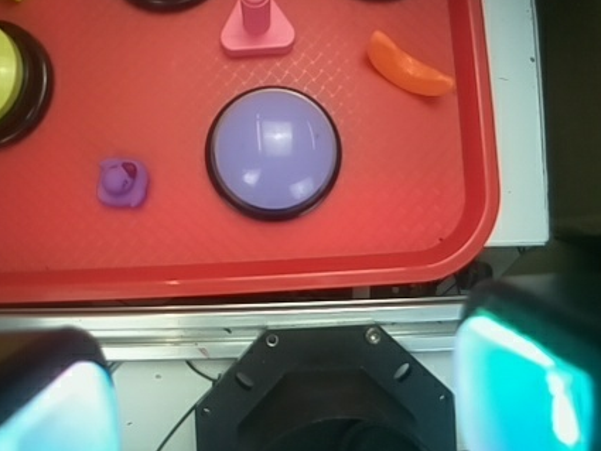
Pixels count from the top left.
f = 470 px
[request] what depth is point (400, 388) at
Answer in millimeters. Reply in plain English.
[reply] The camera is separated from point (400, 388) by 276mm.
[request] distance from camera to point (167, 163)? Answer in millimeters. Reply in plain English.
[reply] Relative to the camera, point (167, 163) sits at a depth of 300mm.
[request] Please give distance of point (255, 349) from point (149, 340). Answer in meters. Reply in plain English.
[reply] A string stretched from point (255, 349) to point (149, 340) would measure 0.071m.
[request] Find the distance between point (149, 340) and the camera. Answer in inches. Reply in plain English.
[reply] The estimated depth of point (149, 340) from the camera is 11.6in.
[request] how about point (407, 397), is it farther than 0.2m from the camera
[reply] Yes
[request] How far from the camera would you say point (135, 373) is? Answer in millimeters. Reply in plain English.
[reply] From where the picture was taken, point (135, 373) is about 302mm away.
